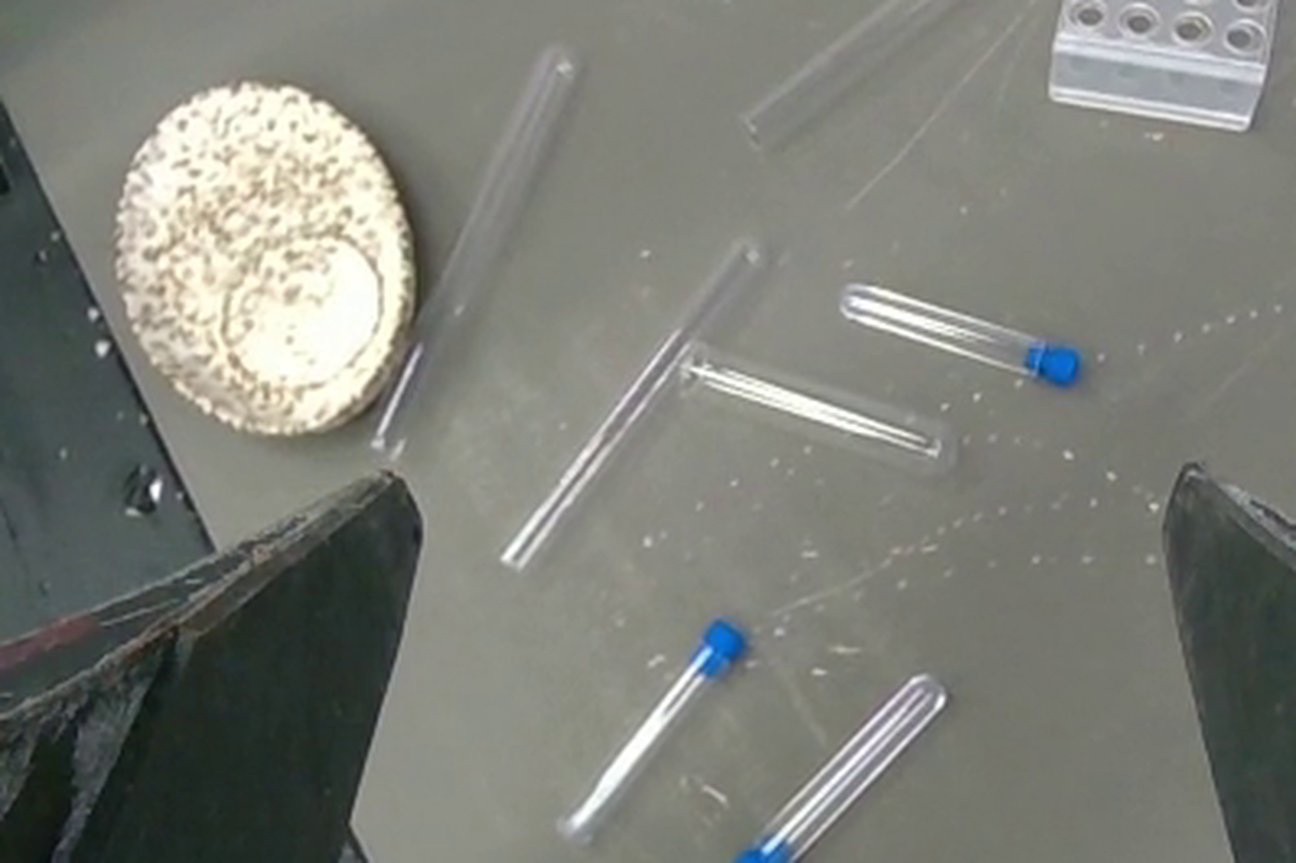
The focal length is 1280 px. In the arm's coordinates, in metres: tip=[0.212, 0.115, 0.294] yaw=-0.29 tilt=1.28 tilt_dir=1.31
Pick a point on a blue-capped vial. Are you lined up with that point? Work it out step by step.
Blue-capped vial: pixel (932, 327)
Going straight down, the gripper lands at: (887, 752)
Error right in the picture ~ 0.020 m
Error up in the picture ~ 0.147 m
Picture right, in the arm's axes = (cos(yaw), sin(yaw)) = (cos(-0.29), sin(-0.29)) = (0.958, -0.286)
Picture up, in the arm's axes = (-sin(yaw), cos(yaw)) = (0.286, 0.958)
Move = error right * picture right + error up * picture up = 0.020 * (0.958, -0.286) + 0.147 * (0.286, 0.958) = (0.061, 0.135) m
Target = tip + move = (0.212, 0.115) + (0.061, 0.135) = (0.273, 0.250) m
Length of the move = sqrt(0.061**2 + 0.135**2) = 0.148 m
Lined up (within 0.02 m)? 0.148 >= 0.02, so no
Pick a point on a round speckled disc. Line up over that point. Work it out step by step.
Round speckled disc: pixel (268, 255)
Going straight down, the gripper lands at: (887, 752)
Error right in the picture ~ -0.240 m
Error up in the picture ~ 0.190 m
Picture right, in the arm's axes = (cos(yaw), sin(yaw)) = (cos(-0.29), sin(-0.29)) = (0.958, -0.286)
Picture up, in the arm's axes = (-sin(yaw), cos(yaw)) = (0.286, 0.958)
Move = error right * picture right + error up * picture up = -0.240 * (0.958, -0.286) + 0.190 * (0.286, 0.958) = (-0.176, 0.251) m
Target = tip + move = (0.212, 0.115) + (-0.176, 0.251) = (0.036, 0.366) m
Length of the move = sqrt((-0.176)**2 + 0.251**2) = 0.307 m
Already lined up (within 0.02 m)? 0.307 >= 0.02, so no
